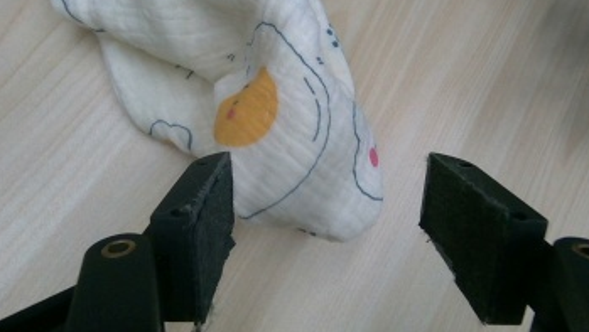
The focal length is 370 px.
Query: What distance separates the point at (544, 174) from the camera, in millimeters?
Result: approx. 228 millimeters
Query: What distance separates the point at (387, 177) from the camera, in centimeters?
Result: approx. 20.6 centimeters
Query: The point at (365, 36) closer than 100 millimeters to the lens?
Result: no
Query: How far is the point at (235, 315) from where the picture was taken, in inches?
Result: approx. 7.0 inches
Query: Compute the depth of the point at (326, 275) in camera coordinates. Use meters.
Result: approx. 0.191 meters
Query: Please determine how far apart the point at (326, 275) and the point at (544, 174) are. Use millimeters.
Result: approx. 155 millimeters
